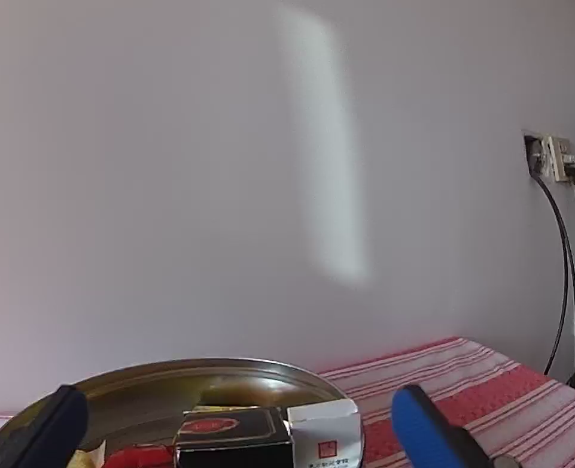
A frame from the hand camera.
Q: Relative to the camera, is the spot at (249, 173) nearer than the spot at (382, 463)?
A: No
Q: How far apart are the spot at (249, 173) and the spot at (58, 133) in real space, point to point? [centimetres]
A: 23.9 cm
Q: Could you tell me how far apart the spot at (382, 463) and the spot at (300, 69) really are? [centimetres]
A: 44.3 cm
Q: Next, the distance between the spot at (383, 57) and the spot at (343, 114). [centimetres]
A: 12.1 cm
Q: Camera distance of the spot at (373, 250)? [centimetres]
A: 48.2 cm
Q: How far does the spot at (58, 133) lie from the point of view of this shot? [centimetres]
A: 37.0 cm
